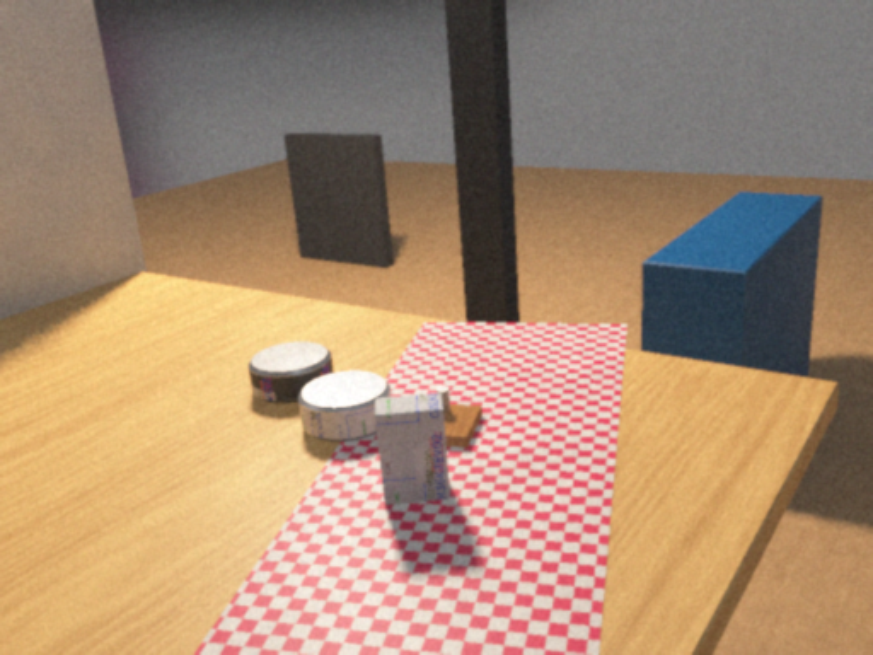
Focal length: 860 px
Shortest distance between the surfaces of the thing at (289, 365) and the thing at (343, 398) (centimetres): 3
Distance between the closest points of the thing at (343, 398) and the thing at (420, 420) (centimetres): 8
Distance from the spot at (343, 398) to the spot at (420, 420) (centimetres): 15
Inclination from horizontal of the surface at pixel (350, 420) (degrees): 89
